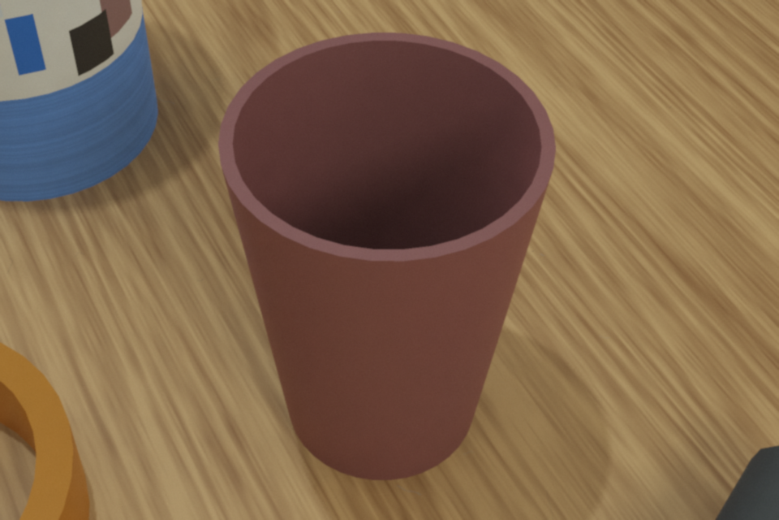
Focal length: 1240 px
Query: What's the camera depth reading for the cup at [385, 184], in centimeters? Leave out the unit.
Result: 31.1
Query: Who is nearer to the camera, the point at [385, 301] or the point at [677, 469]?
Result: point at [385, 301]
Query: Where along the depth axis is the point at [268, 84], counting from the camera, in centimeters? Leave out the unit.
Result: 27.5
